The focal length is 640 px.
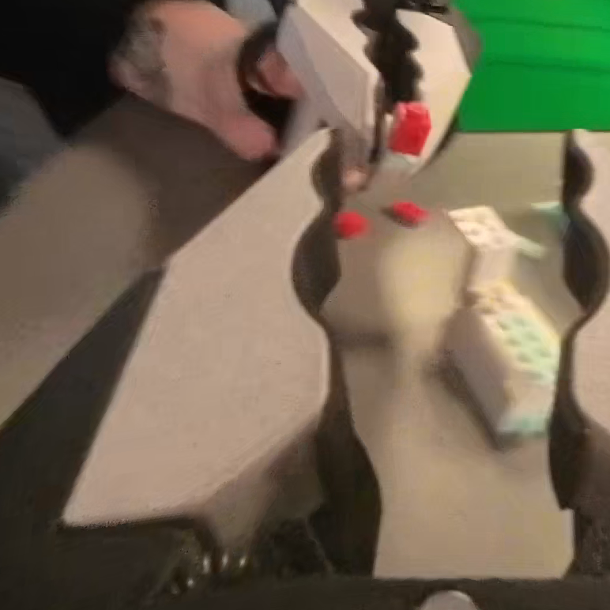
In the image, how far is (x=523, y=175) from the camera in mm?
348

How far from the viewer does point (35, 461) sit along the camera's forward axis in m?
0.08

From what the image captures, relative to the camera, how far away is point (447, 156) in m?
0.36

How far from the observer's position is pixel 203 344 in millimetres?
89

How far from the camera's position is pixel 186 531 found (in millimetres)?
71

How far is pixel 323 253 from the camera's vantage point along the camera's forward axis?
0.11 metres

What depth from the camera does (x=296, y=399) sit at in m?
0.08
